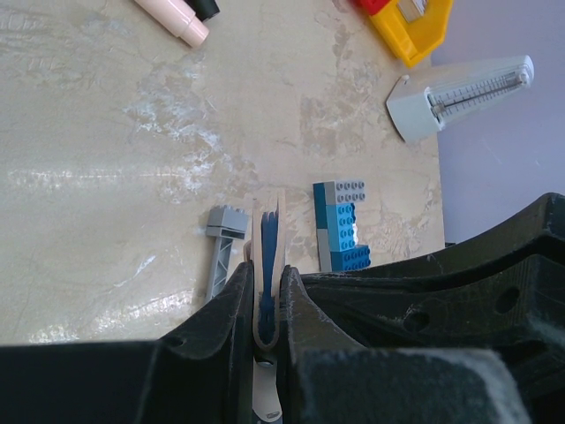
> Find the distance between the surface at (329, 148) and the camera. (in cm)
Approximately 50.8 cm.
> Between the surface at (107, 398) and the card holder at (267, 225), how far is it? (in cm)
Approximately 11.5 cm.
> What is the distance between the camera and the card holder at (267, 225)? (in cm)
Approximately 15.0 cm.
> Please tell me whether the surface at (282, 297) or the surface at (116, 62) is farther from the camera.
The surface at (116, 62).
> Depth reading at the surface at (477, 311)? (in cm)
Approximately 9.6 cm.
> Is the surface at (107, 398) at a shallower depth than the surface at (462, 54)?
Yes.
> From this vantage point, how far off is the surface at (420, 25)? (in cm)
Approximately 62.2 cm.
